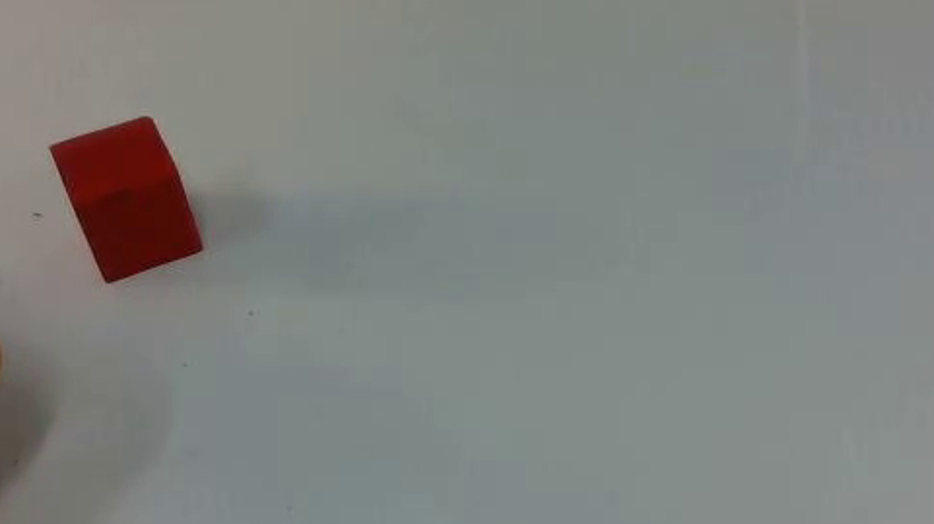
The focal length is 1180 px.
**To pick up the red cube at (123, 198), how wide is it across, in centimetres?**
Best guess: 4.8 centimetres.

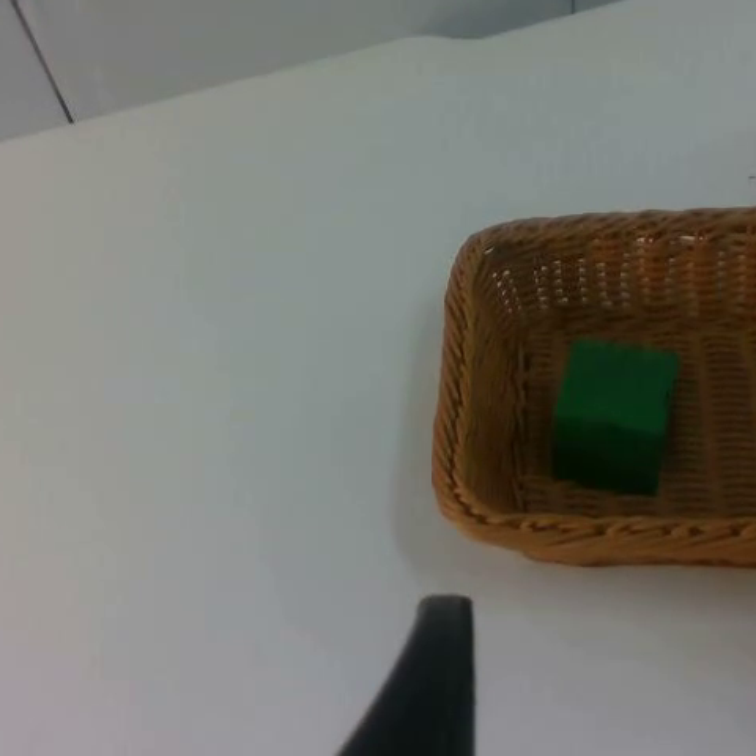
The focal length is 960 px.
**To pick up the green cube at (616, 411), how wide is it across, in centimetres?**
Best guess: 5.0 centimetres.

